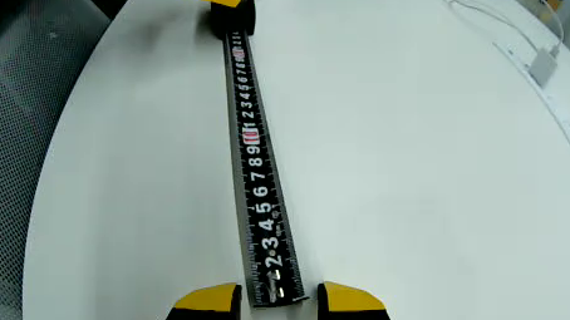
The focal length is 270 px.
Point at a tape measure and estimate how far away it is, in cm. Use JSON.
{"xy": [266, 240], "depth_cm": 13.3}
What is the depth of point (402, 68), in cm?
21.5
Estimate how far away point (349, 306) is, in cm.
7.9
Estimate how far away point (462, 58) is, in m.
0.232
